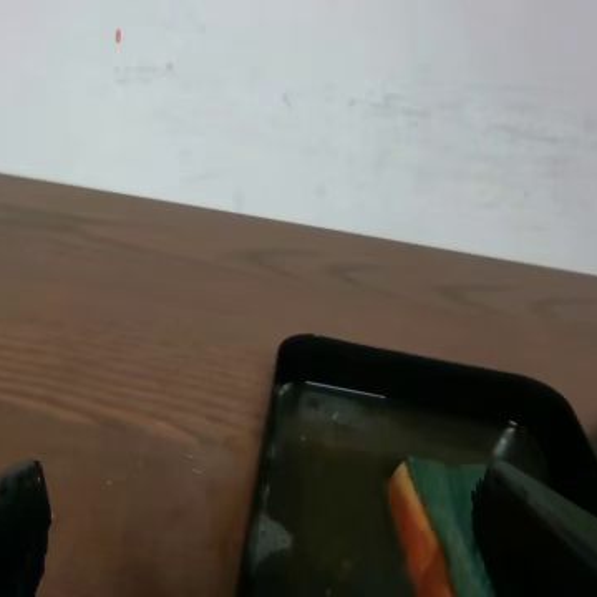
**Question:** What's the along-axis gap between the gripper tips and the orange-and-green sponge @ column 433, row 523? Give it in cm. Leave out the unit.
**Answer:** 11.4

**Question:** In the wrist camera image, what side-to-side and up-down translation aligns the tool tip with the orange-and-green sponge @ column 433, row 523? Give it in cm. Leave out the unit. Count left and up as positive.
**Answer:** [-8.3, -13.9]

